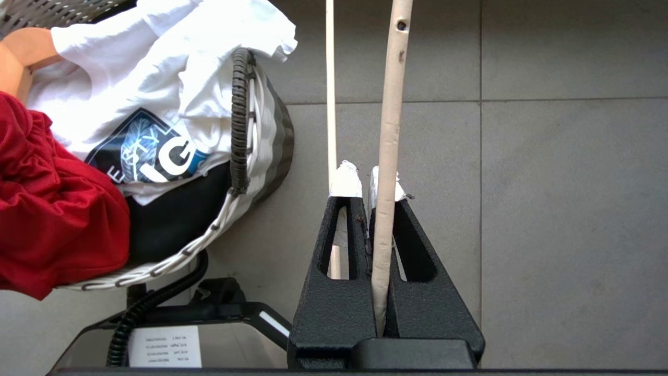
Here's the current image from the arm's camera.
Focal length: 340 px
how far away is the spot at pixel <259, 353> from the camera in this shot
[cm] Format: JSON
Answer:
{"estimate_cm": 44.7}
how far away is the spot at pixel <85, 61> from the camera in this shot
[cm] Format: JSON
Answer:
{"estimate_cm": 36.0}
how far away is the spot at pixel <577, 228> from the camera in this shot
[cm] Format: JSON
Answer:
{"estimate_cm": 66.3}
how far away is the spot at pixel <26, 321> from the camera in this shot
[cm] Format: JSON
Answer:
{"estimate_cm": 72.1}
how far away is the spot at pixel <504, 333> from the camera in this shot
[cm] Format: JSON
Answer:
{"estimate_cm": 67.3}
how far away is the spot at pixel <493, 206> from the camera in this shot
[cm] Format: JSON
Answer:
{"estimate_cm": 66.7}
